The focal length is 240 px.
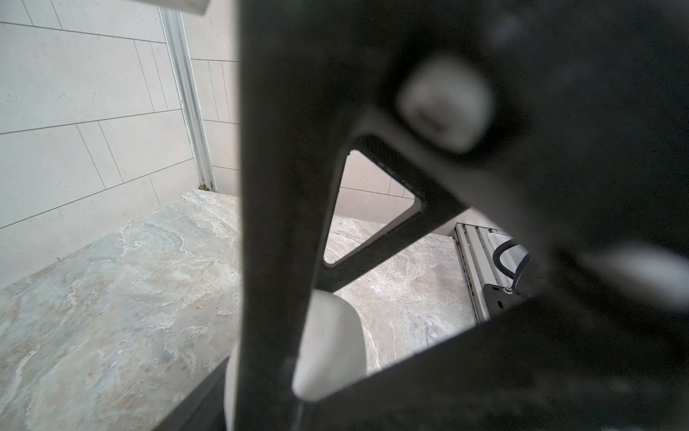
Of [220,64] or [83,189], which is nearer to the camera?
[83,189]

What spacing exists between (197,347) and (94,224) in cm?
39.9

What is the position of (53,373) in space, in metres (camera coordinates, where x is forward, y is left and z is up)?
(0.281, 0.330, -0.162)

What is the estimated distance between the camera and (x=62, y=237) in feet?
1.486

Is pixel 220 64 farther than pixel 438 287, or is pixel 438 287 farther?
pixel 220 64

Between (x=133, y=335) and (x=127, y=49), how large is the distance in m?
0.532

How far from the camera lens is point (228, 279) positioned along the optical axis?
41.3 centimetres

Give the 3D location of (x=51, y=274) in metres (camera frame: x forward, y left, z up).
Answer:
(0.411, 0.485, -0.078)

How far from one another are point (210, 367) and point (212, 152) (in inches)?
23.05

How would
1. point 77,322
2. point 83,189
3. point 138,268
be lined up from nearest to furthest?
1. point 77,322
2. point 138,268
3. point 83,189

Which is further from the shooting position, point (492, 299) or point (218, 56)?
point (218, 56)

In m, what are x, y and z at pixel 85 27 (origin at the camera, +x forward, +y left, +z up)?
(0.429, 0.443, 0.331)

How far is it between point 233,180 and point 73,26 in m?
0.400

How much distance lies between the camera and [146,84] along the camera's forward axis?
54.4 cm

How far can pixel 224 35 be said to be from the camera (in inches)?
21.55

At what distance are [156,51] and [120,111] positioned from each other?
0.530 ft

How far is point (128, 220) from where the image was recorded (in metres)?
0.562

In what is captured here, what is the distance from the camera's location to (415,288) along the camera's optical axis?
16.49 inches

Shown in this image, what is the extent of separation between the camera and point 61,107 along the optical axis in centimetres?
42.0

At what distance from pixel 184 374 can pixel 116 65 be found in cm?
56.8

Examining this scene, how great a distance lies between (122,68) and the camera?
1.618 ft

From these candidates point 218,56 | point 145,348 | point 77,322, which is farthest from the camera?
point 218,56

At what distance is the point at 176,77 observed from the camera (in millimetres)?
602
